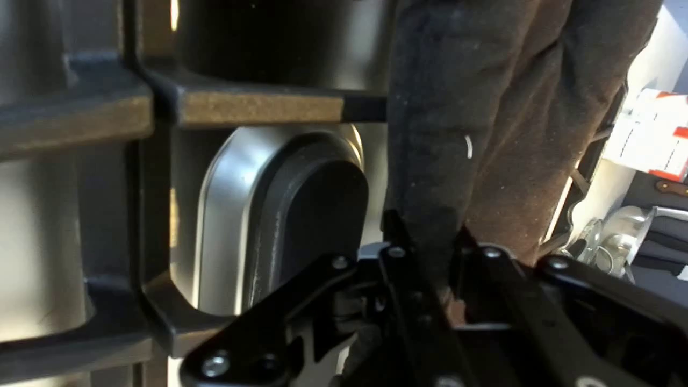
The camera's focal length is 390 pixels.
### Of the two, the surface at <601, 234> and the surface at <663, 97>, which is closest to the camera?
The surface at <663, 97>

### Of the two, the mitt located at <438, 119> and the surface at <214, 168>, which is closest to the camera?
The mitt located at <438, 119>

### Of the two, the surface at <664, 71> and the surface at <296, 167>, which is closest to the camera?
The surface at <296, 167>

